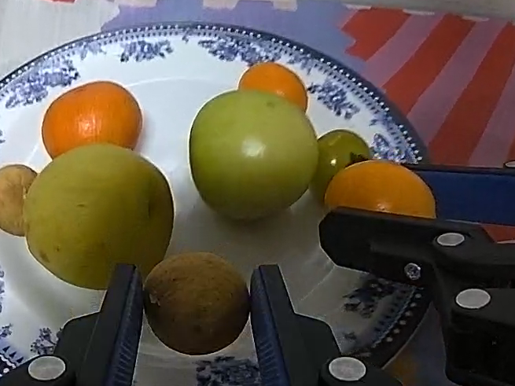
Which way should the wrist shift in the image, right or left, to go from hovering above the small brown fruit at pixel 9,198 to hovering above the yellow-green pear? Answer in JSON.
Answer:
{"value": "right"}
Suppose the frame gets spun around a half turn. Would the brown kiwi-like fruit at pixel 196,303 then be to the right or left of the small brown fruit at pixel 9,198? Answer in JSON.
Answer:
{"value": "left"}
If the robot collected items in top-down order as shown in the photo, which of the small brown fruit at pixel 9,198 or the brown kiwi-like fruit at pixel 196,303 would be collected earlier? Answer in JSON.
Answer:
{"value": "the small brown fruit"}
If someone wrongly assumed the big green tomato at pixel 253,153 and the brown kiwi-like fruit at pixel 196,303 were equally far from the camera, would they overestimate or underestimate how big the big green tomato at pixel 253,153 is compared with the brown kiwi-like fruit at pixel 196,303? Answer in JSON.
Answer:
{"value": "underestimate"}
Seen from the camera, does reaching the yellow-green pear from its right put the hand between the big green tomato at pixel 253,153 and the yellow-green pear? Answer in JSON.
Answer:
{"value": "yes"}
